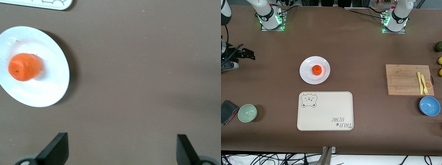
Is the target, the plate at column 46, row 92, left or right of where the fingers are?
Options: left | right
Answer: left
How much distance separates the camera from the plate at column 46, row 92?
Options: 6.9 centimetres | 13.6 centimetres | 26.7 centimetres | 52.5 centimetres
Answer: 52.5 centimetres
